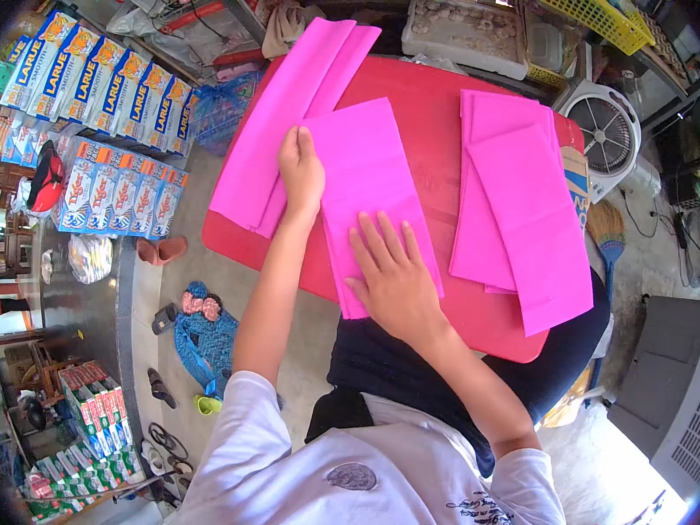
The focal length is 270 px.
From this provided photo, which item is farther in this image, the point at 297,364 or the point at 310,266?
the point at 297,364

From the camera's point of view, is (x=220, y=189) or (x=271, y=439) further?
(x=220, y=189)

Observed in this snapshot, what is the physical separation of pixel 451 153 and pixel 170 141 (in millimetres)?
1141

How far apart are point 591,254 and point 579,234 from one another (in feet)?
2.072

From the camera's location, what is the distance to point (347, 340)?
1.821 feet

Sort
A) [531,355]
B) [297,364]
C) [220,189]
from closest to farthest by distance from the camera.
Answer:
1. [531,355]
2. [220,189]
3. [297,364]

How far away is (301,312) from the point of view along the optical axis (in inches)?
35.51

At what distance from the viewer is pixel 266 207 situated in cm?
41.2

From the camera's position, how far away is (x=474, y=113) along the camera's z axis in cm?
32.3

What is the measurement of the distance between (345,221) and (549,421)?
952 millimetres

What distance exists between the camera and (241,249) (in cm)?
44.3

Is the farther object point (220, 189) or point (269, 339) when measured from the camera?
point (220, 189)

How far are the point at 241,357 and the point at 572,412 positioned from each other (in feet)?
3.388

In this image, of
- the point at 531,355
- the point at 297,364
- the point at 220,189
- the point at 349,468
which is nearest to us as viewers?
the point at 349,468

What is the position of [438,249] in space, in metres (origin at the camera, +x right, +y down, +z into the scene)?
(0.124, -0.019, 0.365)

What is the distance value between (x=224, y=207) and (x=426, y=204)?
1.079 feet

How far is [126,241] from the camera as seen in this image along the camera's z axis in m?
1.029

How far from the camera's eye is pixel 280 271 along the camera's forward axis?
0.354m

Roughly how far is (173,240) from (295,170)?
3.182 ft

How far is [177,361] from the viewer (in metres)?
1.006

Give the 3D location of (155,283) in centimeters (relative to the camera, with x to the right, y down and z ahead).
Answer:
(-91.6, 9.9, 103.0)

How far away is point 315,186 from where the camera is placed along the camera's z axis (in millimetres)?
346

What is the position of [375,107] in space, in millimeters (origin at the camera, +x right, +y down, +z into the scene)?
(36, -220, 336)
